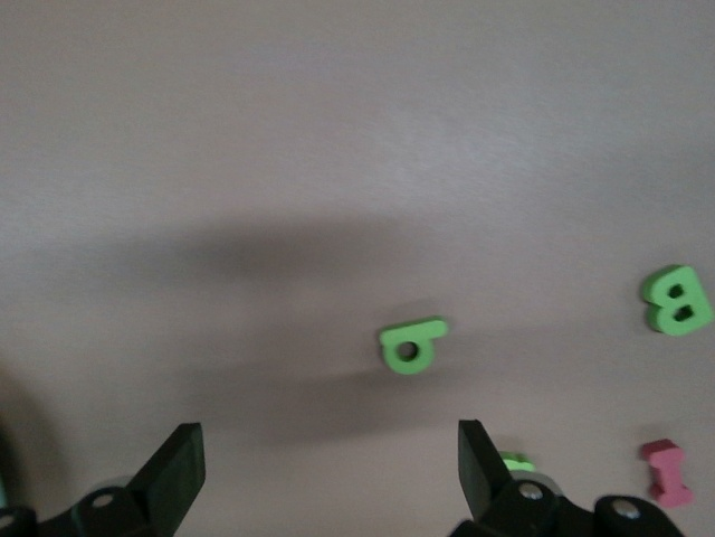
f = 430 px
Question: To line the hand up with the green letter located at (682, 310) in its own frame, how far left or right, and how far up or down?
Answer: 17.0 centimeters right, 3.4 centimeters up

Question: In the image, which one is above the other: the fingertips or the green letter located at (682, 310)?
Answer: The green letter located at (682, 310)

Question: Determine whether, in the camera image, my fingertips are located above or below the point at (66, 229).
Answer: Below

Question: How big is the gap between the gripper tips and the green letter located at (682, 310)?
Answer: Approx. 18.0 centimeters

